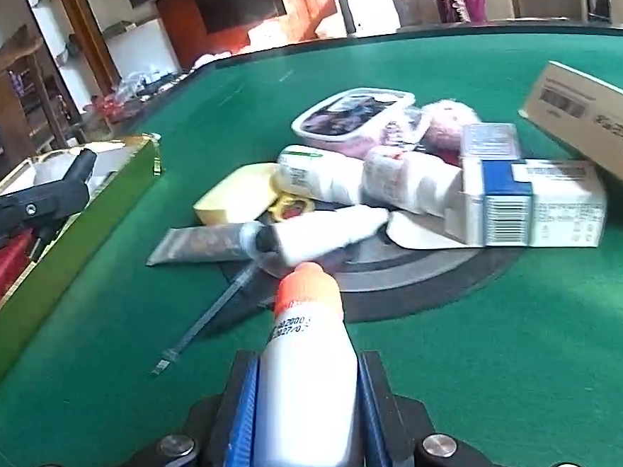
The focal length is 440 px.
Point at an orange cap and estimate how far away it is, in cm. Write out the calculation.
Location: (309, 288)
Endpoints: (278, 288), (339, 291)
Span in pixels = sqrt((339 - 278)^2 + (291 - 288)^2) = 61 px
Actual span ≈ 1.9 cm
Depth = focal length * actual span / span in pixels = 440 * 1.9 / 61 = 13.7 cm
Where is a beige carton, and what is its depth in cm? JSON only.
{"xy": [618, 139], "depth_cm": 16.7}
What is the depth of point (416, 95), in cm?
40.6
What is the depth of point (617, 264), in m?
0.187
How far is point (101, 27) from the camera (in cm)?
243.9
